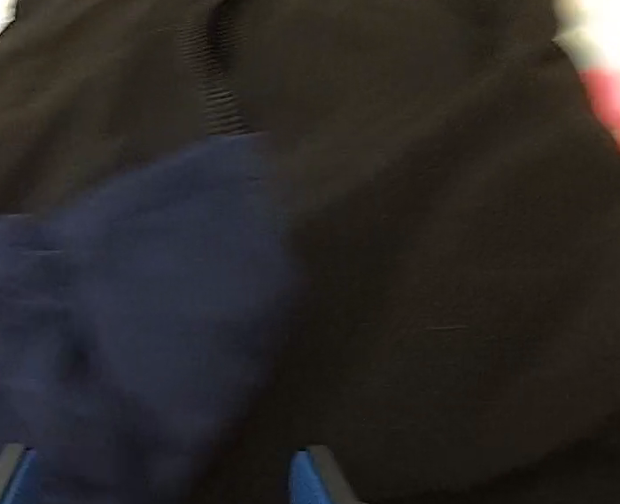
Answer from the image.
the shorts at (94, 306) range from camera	16.2cm
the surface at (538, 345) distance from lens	15.6cm
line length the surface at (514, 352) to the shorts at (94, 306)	13.1cm
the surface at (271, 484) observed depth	15.8cm
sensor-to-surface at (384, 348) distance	16.8cm
